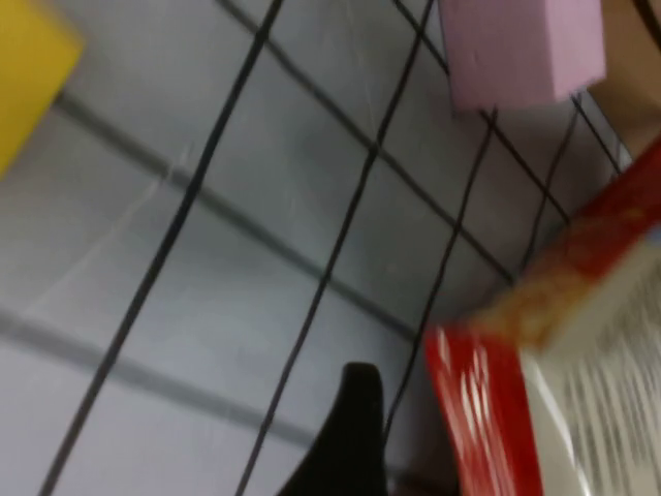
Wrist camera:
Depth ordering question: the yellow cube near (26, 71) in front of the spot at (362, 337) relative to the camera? yes
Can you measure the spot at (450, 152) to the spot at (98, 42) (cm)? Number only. 12.9
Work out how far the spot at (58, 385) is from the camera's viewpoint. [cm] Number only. 13.0
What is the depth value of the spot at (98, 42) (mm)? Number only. 133
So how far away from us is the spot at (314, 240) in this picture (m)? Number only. 0.178
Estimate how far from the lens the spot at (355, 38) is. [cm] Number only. 18.7
